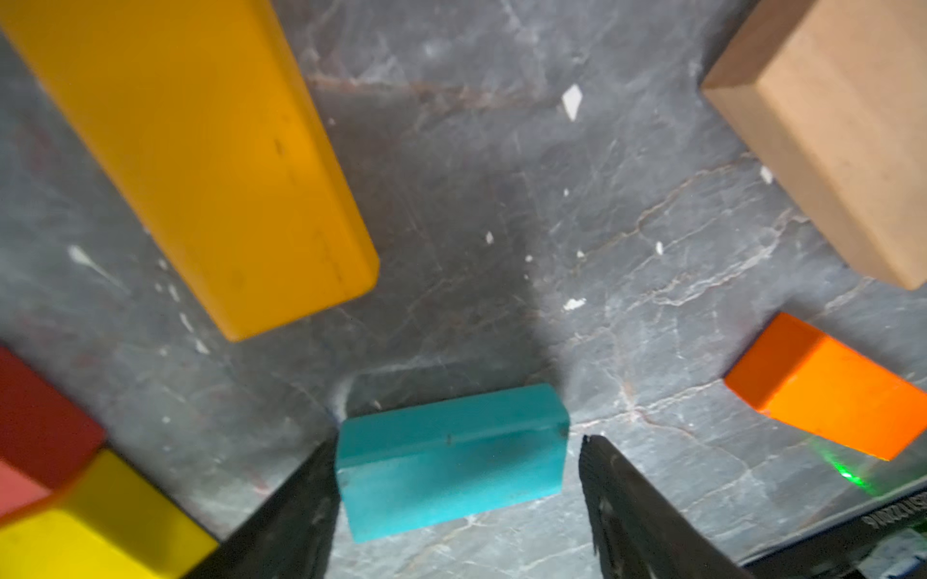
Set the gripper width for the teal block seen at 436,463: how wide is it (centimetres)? Approximately 3.3cm.
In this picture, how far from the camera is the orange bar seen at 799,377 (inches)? Approximately 3.8in.
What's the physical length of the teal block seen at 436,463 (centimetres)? Approximately 5.9cm.
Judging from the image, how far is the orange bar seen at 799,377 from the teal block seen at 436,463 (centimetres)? Approximately 11.0cm.
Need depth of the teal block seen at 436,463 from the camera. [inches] Approximately 3.2in.
